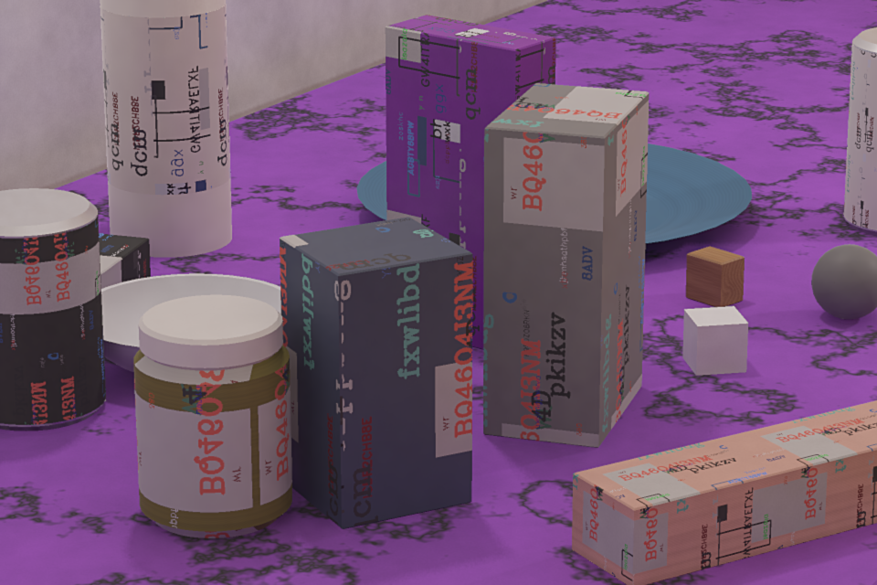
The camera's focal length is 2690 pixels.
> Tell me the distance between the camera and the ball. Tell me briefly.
The ball sits about 1.5 m away.
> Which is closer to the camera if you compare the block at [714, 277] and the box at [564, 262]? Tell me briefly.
Looks like the box.
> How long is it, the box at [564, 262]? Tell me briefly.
Around 0.2 m, longest side.
